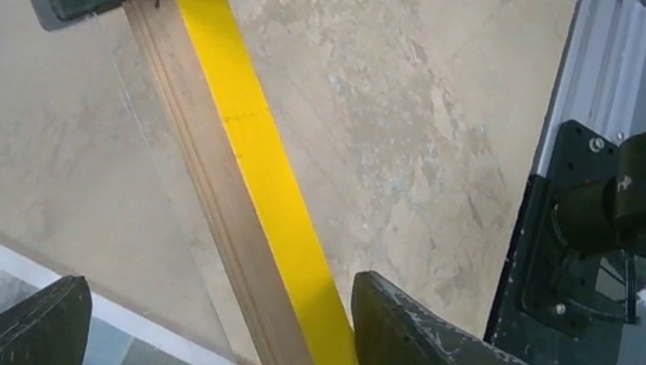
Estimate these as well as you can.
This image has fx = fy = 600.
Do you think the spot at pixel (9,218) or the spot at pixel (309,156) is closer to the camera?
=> The spot at pixel (9,218), it seems.
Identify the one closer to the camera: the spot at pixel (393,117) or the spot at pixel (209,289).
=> It looks like the spot at pixel (209,289) is nearer.
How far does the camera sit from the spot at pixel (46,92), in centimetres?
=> It's 41.5 cm away.
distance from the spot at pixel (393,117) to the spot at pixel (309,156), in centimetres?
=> Looks like 9.1 cm.
